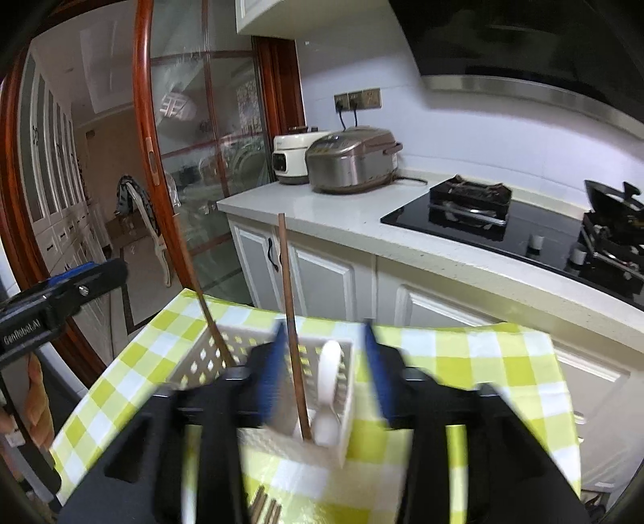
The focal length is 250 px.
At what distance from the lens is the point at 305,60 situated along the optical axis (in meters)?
1.003

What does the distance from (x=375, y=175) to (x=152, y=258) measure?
3172 mm

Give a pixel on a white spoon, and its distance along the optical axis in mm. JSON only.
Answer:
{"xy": [327, 386], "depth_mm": 192}

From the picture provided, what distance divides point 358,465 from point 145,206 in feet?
7.653

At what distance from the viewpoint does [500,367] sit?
28.3 cm

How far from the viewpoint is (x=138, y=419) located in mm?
47

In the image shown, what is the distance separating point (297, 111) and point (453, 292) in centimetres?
123.2

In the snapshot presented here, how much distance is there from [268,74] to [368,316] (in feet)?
4.338

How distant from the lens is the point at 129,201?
5.402ft

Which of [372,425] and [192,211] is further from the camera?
[192,211]

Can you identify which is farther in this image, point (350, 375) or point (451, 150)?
point (451, 150)

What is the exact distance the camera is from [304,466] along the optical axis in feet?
0.709

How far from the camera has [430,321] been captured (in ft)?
1.661

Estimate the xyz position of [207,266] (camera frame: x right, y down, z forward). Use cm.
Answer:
(-61.9, 0.0, 122.7)

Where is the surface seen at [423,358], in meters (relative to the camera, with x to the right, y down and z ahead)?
(0.148, 0.137, 0.332)

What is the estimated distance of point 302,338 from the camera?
0.675ft

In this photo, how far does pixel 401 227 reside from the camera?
0.516 metres

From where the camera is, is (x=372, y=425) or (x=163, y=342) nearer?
(x=372, y=425)
